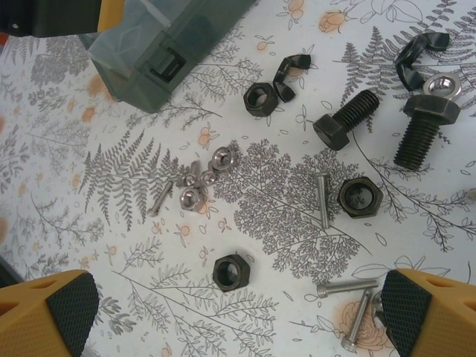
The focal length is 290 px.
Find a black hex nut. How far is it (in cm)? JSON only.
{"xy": [260, 98], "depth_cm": 23.5}
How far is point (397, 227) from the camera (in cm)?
17.3
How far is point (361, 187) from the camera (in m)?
0.183
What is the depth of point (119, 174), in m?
0.302
